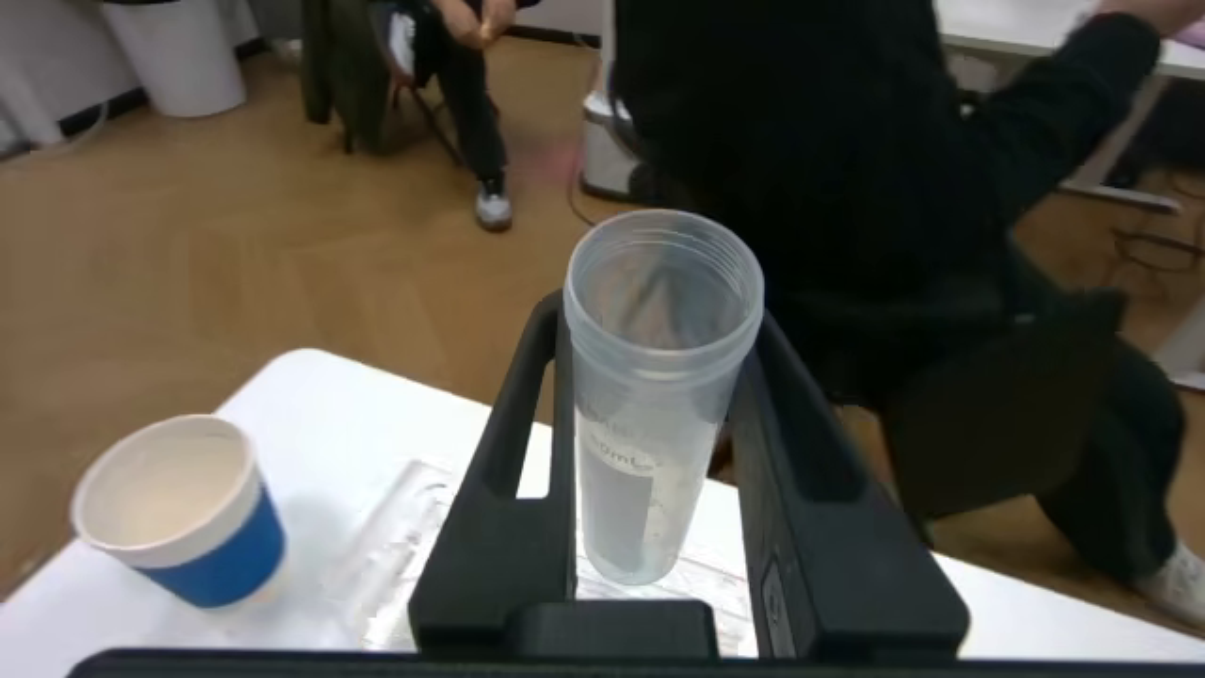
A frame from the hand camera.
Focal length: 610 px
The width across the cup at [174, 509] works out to 10.3cm.
